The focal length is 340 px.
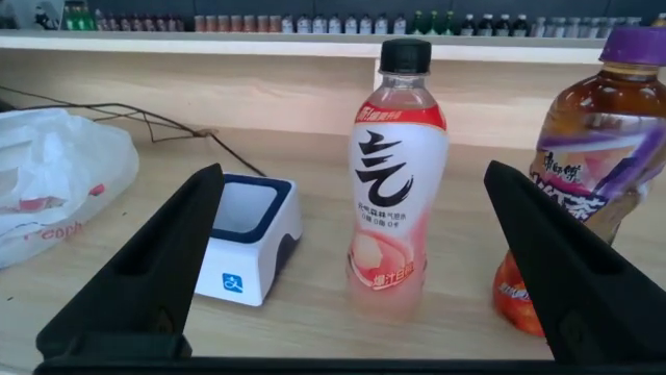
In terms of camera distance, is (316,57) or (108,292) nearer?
(108,292)

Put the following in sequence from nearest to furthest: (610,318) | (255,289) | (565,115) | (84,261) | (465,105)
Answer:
(610,318) → (565,115) → (255,289) → (84,261) → (465,105)

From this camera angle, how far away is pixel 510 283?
0.873ft

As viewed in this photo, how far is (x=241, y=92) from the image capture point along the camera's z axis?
25.40 inches

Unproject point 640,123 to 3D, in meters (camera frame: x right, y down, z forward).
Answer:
(0.163, -0.034, 0.182)

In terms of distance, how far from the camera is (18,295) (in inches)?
12.22

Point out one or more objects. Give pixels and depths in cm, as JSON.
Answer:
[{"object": "white barcode scanner", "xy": [245, 238], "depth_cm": 28.0}, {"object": "purple-capped bottle", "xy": [588, 167], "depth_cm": 19.7}, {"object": "black cap", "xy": [406, 56], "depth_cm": 19.4}]

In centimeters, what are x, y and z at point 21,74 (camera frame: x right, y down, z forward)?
(-66.7, -24.0, 71.9)

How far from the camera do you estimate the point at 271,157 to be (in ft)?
1.849

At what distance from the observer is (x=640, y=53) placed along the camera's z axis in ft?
0.590

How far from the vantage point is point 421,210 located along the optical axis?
226mm

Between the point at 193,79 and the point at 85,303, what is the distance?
2.182ft

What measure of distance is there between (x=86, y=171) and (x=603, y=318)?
0.430 metres

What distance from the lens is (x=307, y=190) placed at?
47.0 cm

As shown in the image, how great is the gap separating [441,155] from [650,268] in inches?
11.60

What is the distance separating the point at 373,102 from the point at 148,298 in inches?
6.58

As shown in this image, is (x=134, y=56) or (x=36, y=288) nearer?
(x=36, y=288)

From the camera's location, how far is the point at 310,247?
364mm
